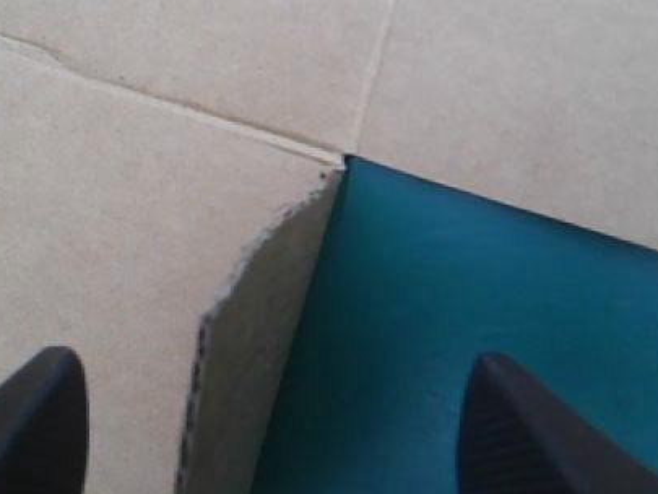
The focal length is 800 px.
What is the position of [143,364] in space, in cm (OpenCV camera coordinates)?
(-4.5, 2.9, 19.6)

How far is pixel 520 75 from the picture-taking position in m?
0.162

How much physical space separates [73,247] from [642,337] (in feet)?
0.426

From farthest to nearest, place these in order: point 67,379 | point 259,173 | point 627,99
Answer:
point 259,173 > point 627,99 > point 67,379

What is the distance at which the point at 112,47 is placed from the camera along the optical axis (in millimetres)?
187

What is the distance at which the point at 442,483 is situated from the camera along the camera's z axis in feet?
0.586

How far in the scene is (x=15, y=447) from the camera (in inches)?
3.55

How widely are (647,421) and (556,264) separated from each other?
0.113 ft

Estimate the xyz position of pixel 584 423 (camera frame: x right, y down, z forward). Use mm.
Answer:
(31, 21, 102)

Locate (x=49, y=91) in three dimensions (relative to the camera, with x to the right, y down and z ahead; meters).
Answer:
(-0.069, -0.039, 0.194)

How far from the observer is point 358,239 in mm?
177

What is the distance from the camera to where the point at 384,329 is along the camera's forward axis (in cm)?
17.8

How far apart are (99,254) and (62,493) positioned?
0.309ft

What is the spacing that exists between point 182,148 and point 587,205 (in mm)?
89

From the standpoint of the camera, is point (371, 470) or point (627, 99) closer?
point (627, 99)

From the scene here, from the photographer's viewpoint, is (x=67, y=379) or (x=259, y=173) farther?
(x=259, y=173)

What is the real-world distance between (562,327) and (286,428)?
0.065 m

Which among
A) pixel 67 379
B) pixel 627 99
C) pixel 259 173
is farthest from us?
pixel 259 173

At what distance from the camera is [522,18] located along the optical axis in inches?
6.29

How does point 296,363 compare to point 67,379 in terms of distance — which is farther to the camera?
point 296,363

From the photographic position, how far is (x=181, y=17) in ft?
0.593

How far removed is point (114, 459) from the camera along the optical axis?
20.2cm

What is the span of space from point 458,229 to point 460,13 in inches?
1.74
